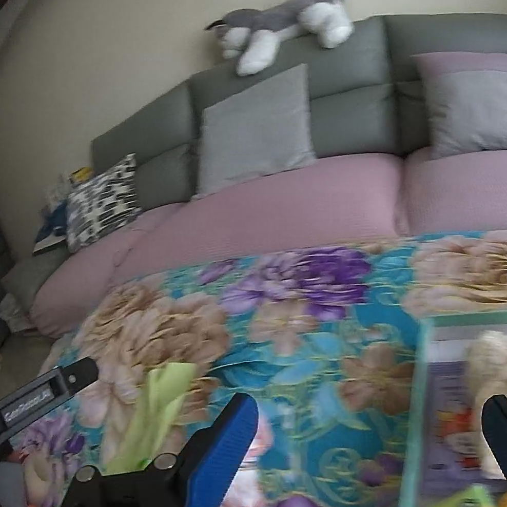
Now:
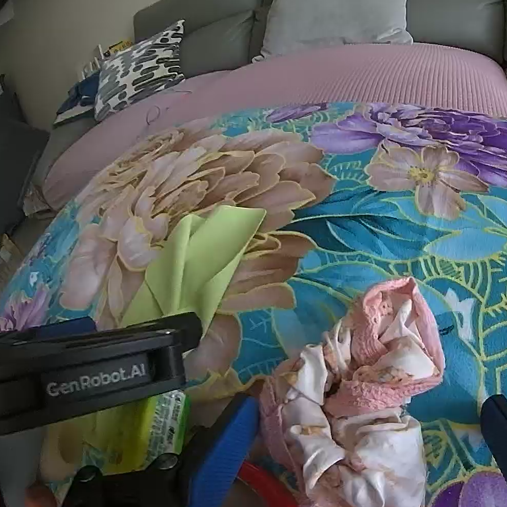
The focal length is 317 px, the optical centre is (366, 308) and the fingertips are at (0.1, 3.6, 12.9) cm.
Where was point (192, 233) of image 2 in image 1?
[157, 380]
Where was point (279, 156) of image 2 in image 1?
[203, 318]
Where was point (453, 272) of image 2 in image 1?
[285, 391]
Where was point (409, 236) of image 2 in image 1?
[265, 372]
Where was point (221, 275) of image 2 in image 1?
[174, 403]
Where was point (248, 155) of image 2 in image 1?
[185, 317]
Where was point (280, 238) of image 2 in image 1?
[203, 381]
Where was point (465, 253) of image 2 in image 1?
[293, 379]
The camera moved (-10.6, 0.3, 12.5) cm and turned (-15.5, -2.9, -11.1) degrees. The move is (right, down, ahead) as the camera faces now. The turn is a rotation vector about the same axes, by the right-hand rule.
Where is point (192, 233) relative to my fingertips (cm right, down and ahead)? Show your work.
Same point in image 1: (157, 380)
Lens distortion: too large to triangulate
Depth ≈ 17.7 cm
Right of the camera ≈ -11.2 cm
Down from the camera ≈ -4.9 cm
Offset = (right, down, depth) - fingertips = (-11.2, -4.9, 17.7) - (0.1, 3.6, 12.9) = (-11.3, -8.5, 4.8) cm
Between the fingers? no
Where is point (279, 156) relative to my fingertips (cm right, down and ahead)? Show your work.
Same point in image 1: (203, 318)
Lens distortion: too large to triangulate
Depth ≈ 23.8 cm
Right of the camera ≈ -7.4 cm
Down from the camera ≈ -12.9 cm
Offset = (right, down, depth) - fingertips = (-7.4, -12.9, 23.8) - (0.1, 3.6, 12.9) = (-7.5, -16.5, 10.9) cm
Between the fingers? no
